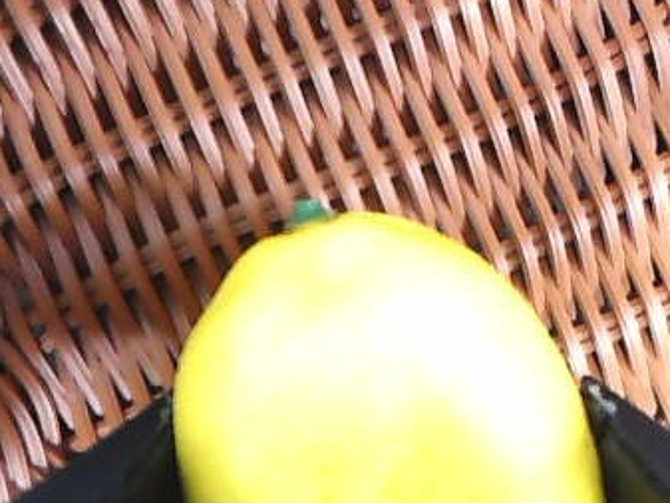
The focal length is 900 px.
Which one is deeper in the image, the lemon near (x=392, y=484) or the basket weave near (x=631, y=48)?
The basket weave, I'd say.

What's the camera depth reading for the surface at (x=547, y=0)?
Estimated at 0.152 metres.

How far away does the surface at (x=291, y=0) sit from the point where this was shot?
0.148 metres from the camera.

